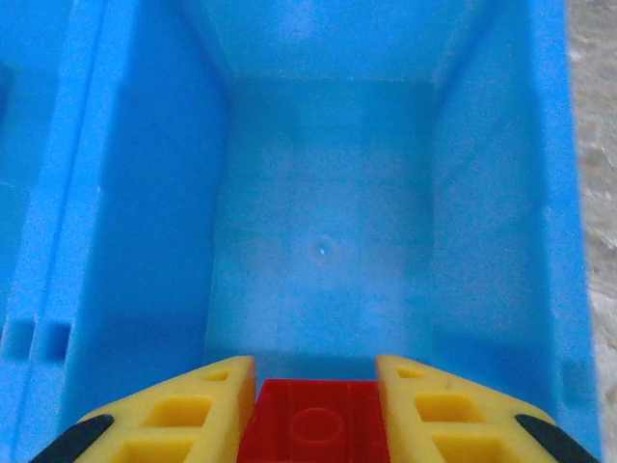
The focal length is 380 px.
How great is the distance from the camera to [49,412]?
10.2 centimetres

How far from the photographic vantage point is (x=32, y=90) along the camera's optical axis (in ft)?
0.807

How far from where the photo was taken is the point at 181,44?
0.164 metres

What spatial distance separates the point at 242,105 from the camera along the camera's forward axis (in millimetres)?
236

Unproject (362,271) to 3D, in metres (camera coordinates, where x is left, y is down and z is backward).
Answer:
(-0.029, 0.022, -0.213)

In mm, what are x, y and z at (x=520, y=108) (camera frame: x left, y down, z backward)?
(-71, -42, -127)

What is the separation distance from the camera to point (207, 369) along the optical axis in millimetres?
83

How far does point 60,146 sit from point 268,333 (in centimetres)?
13.6

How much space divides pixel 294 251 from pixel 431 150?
0.100 m

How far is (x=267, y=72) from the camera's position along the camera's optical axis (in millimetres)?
227

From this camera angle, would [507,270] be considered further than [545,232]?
Yes

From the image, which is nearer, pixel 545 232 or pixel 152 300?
pixel 545 232

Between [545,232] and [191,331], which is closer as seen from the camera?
[545,232]

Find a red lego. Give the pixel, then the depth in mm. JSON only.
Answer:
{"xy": [315, 424], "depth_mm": 85}

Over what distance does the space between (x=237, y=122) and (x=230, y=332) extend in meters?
0.127

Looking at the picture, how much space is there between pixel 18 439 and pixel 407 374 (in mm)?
105

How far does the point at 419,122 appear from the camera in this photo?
22.6 cm

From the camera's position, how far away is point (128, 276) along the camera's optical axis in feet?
0.434
